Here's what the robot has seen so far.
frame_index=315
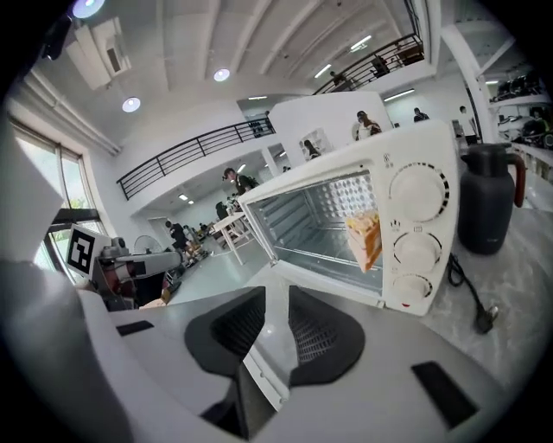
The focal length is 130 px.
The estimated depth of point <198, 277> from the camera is 7.9ft.
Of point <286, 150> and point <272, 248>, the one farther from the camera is point <286, 150>.
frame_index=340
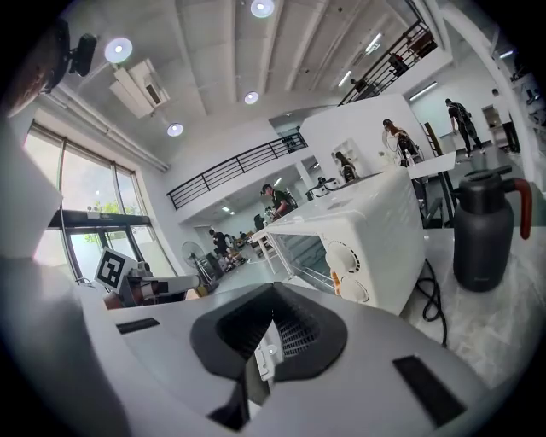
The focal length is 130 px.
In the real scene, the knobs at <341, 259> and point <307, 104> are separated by 24.9ft, point to point.
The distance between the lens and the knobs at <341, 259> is 0.5ft.
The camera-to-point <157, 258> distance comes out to 8.6ft.
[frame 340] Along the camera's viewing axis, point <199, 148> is 13.8ft out.
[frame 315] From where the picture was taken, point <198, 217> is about 22.9ft away.
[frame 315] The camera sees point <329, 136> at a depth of 10.2ft.
